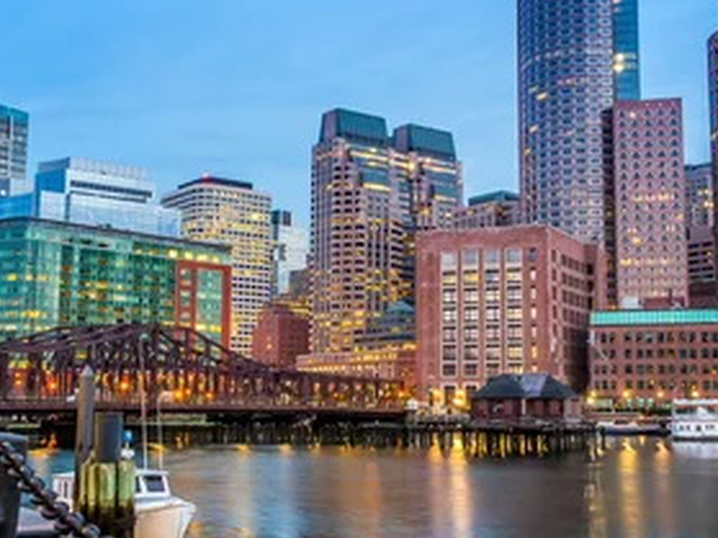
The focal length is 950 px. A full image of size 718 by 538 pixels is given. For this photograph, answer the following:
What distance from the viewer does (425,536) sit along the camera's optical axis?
4207 centimetres

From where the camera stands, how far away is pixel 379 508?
5329 cm

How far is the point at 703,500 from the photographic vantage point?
57.6 m

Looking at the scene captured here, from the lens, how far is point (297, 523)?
4626 cm

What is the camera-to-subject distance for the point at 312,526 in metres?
45.5

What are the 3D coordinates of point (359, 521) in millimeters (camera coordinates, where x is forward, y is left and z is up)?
(47500, -70, -12598)

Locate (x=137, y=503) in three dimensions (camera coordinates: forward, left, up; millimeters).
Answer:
(33277, 7569, -8089)

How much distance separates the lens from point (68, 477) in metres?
39.0

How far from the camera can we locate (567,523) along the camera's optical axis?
4728 centimetres

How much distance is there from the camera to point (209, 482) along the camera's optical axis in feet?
223

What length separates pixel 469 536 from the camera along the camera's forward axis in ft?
139

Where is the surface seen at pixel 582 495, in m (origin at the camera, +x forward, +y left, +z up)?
(61.89, -14.81, -14.95)
